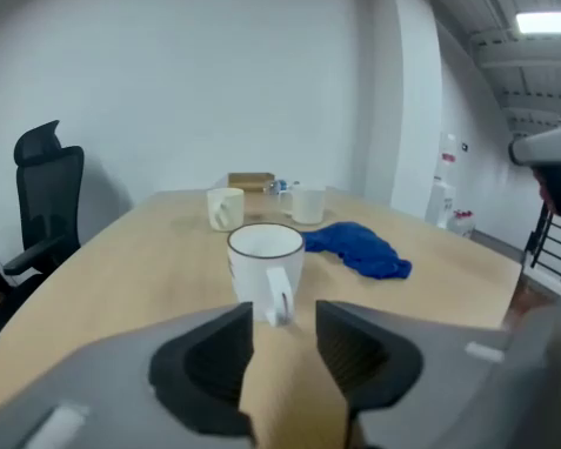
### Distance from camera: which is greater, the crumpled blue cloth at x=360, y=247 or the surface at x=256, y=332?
the crumpled blue cloth at x=360, y=247

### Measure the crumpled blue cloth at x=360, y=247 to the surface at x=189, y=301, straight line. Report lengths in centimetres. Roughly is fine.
approximately 27 centimetres

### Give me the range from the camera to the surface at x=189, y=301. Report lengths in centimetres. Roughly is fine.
approximately 20 centimetres

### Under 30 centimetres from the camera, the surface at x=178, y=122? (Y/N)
N

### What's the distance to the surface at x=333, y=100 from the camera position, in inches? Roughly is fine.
approximately 33 inches

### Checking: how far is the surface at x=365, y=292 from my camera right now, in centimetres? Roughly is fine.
approximately 23 centimetres

